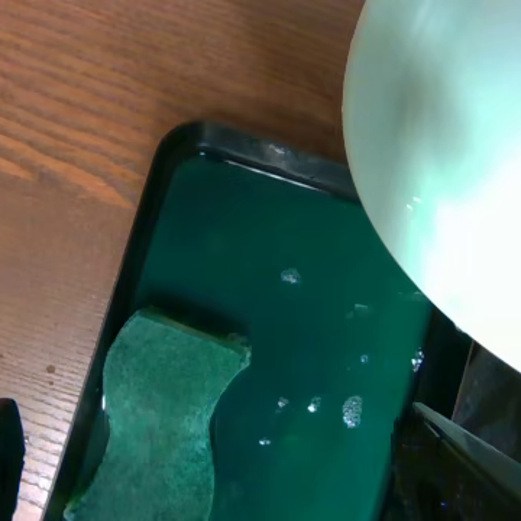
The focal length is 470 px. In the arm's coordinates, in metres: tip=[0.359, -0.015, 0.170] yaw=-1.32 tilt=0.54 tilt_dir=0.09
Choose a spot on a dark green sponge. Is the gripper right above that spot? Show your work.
Dark green sponge: pixel (171, 368)
Going straight down, the gripper lands at: (178, 348)
Error right in the picture ~ -0.004 m
Error up in the picture ~ -0.010 m
Picture right, in the arm's axes = (cos(yaw), sin(yaw)) = (cos(-1.32), sin(-1.32)) = (0.248, -0.969)
Picture up, in the arm's axes = (-sin(yaw), cos(yaw)) = (0.969, 0.248)
Move = error right * picture right + error up * picture up = -0.004 * (0.248, -0.969) + (-0.010) * (0.969, 0.248) = (-0.011, 0.001) m
Target = tip + move = (0.359, -0.015) + (-0.011, 0.001) = (0.348, -0.014) m
Length of the move = sqrt((-0.011)**2 + 0.001**2) = 0.011 m
Lined up (within 0.02 m)? 0.011 < 0.02, so yes
